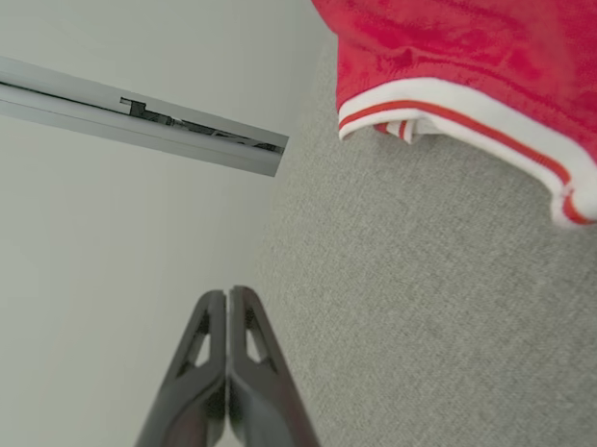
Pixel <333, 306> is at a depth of 29 cm.
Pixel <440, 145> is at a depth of 23 cm.
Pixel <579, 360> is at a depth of 16 cm.
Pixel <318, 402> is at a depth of 28 cm.
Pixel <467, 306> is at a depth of 20 cm.
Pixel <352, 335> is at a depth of 27 cm.
